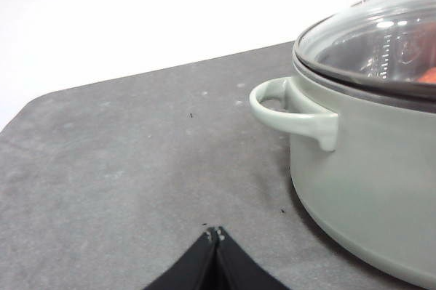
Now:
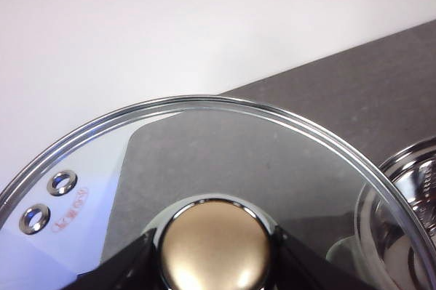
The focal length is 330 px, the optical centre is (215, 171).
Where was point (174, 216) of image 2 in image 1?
moved
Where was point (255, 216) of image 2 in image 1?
moved
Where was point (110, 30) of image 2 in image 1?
out of view
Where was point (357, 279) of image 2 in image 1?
on the gripper
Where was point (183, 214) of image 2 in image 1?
moved
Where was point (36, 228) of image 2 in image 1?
out of view
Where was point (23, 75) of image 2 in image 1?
out of view
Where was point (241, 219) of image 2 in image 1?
moved
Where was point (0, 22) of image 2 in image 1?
out of view
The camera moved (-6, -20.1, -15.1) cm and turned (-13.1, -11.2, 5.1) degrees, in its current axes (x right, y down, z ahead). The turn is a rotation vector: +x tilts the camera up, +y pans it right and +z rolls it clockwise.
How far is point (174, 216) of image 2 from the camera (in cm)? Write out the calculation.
Same point in image 1: it moved, so can't triangulate
Depth ~ 11.5 cm
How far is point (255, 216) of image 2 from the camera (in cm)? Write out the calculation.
Same point in image 1: it moved, so can't triangulate
Depth ~ 11.6 cm
